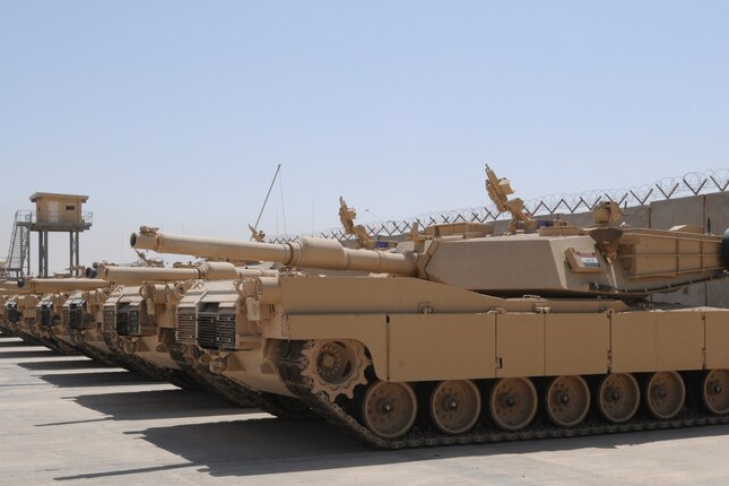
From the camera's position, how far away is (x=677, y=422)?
52.2ft

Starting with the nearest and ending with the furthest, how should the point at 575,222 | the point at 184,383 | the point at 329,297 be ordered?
the point at 329,297
the point at 184,383
the point at 575,222

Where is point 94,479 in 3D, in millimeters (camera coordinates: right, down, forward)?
(-2852, 2501, 11564)

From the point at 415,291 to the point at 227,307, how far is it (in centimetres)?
246

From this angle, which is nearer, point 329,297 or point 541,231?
point 329,297

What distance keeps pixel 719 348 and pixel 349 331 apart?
20.6ft

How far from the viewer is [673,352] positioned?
15.9 m

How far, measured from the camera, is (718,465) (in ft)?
41.0

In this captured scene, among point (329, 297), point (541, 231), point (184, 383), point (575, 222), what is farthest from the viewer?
point (575, 222)

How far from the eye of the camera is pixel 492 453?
44.1 feet

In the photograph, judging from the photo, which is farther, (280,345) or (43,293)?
(43,293)

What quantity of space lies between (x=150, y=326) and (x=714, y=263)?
9.63m

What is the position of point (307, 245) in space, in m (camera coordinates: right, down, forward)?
(-0.76, 0.04, 14.76)

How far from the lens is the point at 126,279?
22.4 metres

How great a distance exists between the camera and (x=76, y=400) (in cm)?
2031

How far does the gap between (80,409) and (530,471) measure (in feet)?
30.9

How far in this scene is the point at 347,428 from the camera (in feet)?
44.6

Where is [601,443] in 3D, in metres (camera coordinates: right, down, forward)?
(3.13, 2.65, 14.38)

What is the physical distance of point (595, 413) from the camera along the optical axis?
51.8ft

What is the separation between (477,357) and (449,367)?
46 cm

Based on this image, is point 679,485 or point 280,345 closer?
point 679,485

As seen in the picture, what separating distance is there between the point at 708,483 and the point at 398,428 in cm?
421

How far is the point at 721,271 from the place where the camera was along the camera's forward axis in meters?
18.1
